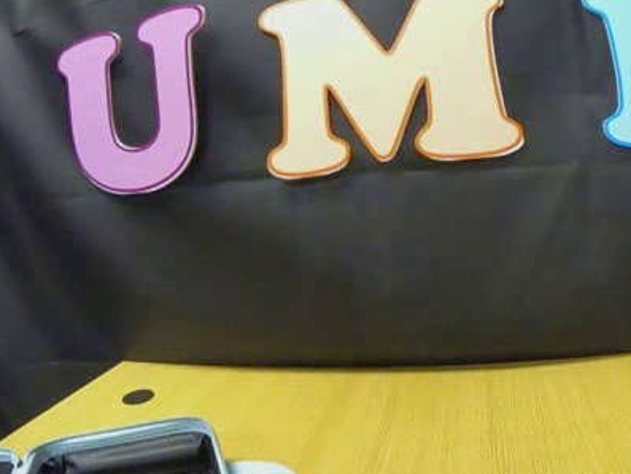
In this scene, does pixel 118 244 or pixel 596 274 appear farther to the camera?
pixel 118 244

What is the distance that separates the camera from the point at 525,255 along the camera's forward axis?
2.282ft

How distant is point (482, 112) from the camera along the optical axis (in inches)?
27.62

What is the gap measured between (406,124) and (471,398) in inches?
17.68

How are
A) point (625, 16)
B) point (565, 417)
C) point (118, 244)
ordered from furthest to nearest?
point (118, 244)
point (625, 16)
point (565, 417)

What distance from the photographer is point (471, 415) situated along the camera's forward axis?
56.4cm

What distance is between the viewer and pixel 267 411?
2.183ft

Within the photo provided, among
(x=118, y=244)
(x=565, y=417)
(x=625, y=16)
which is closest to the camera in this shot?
(x=565, y=417)

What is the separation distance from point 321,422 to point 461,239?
0.35 m

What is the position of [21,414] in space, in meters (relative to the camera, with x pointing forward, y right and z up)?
(0.961, -0.703, -0.420)

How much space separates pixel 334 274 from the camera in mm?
766

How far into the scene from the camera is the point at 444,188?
28.12 inches

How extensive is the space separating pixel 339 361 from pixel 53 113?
73.4 cm

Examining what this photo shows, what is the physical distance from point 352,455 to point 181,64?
678 mm

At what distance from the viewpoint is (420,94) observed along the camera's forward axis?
0.72m

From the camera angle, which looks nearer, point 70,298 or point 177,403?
point 177,403

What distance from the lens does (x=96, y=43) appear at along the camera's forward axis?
81.0cm

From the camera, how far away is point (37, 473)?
17.79 inches

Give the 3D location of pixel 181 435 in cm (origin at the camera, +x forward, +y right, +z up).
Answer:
(51.2, -15.8, -23.8)

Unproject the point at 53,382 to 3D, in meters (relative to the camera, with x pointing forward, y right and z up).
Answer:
(0.947, -0.580, -0.324)

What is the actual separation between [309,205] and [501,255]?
0.30 metres

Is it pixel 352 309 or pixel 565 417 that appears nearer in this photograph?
pixel 565 417

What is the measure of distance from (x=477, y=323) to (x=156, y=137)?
1.991 feet
